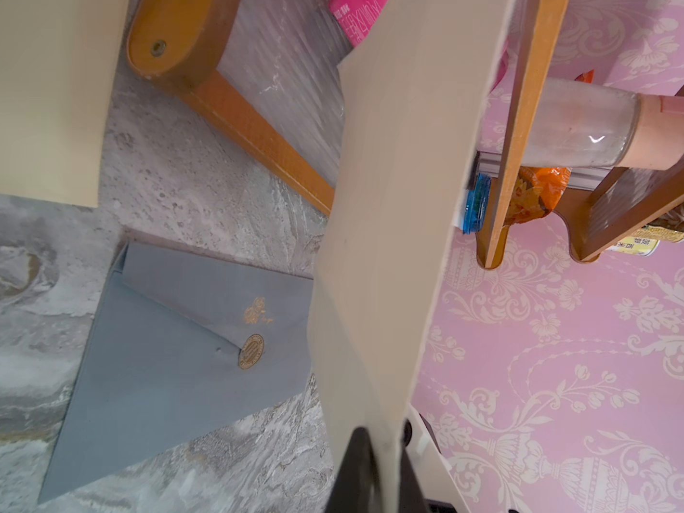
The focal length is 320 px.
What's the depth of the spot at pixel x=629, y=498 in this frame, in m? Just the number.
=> 0.460
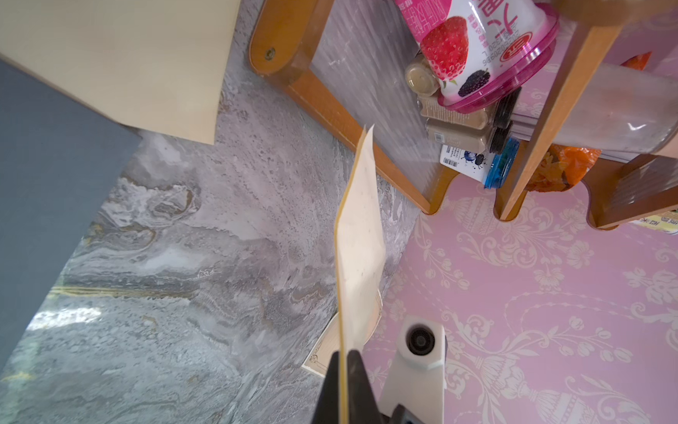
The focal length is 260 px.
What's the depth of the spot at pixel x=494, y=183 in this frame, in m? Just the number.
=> 0.451
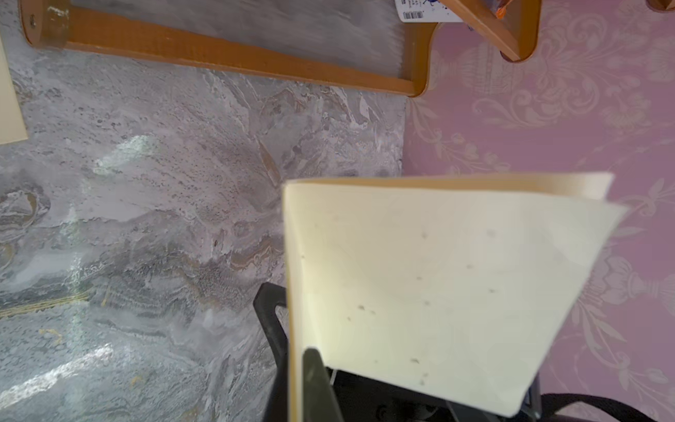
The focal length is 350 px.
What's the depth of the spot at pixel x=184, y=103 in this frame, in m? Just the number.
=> 0.244
